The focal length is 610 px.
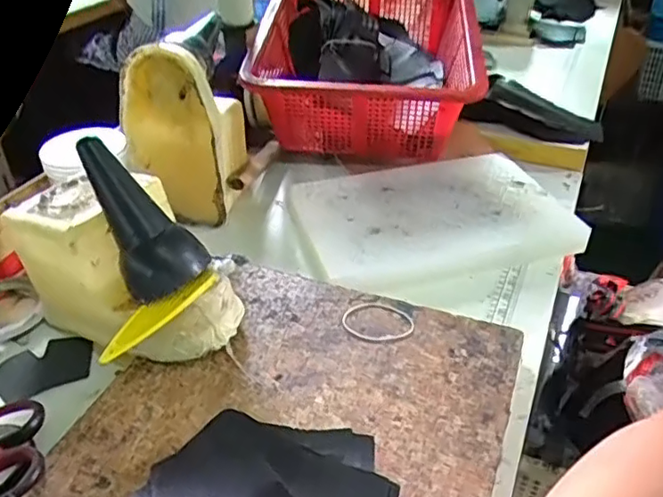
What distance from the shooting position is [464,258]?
64.1 centimetres

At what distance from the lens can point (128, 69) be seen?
61.2cm

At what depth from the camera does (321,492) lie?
1.214 feet

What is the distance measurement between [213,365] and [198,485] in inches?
5.19

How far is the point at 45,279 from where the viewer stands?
530 millimetres

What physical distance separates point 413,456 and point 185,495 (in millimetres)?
157

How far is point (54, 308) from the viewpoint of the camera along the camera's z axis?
0.550 m

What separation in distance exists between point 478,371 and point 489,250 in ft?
0.624

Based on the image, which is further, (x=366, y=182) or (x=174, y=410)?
(x=366, y=182)

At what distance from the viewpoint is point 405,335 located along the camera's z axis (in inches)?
20.63

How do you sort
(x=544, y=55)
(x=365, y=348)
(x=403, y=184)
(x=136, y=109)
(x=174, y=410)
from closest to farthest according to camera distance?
(x=174, y=410)
(x=365, y=348)
(x=136, y=109)
(x=403, y=184)
(x=544, y=55)

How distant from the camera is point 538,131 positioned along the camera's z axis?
2.720 ft

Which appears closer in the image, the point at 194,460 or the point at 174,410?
the point at 194,460

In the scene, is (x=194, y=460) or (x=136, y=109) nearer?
(x=194, y=460)

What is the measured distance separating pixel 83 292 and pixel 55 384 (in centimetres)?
8.9

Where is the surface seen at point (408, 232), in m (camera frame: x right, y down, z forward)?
(0.083, -0.017, 0.651)

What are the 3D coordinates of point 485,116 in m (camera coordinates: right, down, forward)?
(0.214, -0.184, 0.845)

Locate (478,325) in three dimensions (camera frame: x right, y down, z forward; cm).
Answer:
(12.9, 6.8, 53.2)

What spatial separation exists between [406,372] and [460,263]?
0.189 meters

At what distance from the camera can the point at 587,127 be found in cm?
84.2

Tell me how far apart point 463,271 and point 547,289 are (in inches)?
3.42

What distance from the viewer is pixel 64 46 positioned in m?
1.467

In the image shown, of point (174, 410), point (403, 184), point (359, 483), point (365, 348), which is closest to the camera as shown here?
point (359, 483)
